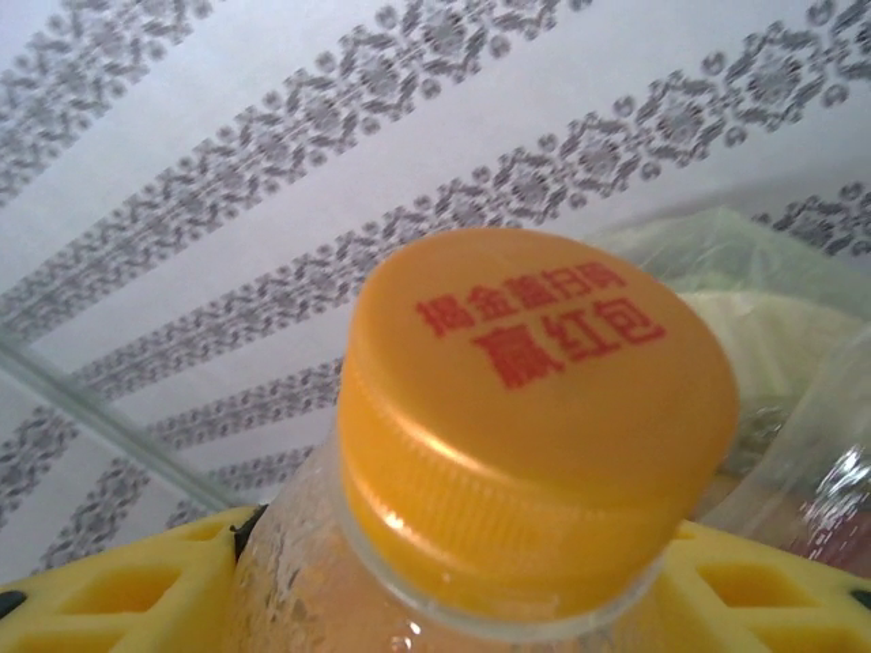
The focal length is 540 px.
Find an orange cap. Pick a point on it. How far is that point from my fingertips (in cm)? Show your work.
Where the fingertips would meet: pixel (439, 534), depth ≈ 9.3 cm
Orange cap: pixel (539, 404), depth ≈ 5.4 cm
Forward = object depth − fingertip depth = 5.4 − 9.3 = -3.9 cm
Right of the fingertips ≈ 1.0 cm
Down from the fingertips ≈ -2.8 cm
Total distance = √(forward² + right² + down²) = √((-3.9)² + 1.0² + (-2.8)²) = 4.9 cm
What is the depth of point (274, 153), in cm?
46.7
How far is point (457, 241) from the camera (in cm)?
7.3
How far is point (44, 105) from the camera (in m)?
0.477
